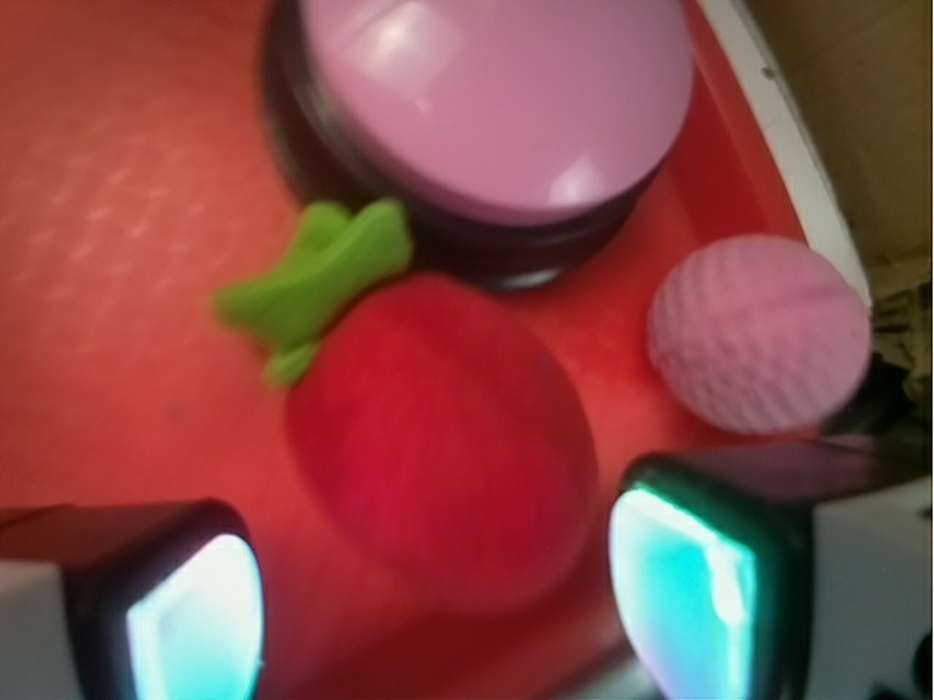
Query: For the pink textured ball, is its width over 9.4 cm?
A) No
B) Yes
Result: A
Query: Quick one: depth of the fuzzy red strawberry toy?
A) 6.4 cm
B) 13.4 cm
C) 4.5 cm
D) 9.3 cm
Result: A
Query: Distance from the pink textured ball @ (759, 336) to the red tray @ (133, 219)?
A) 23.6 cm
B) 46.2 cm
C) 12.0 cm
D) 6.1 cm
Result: C
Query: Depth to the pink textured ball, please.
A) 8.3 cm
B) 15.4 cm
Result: A
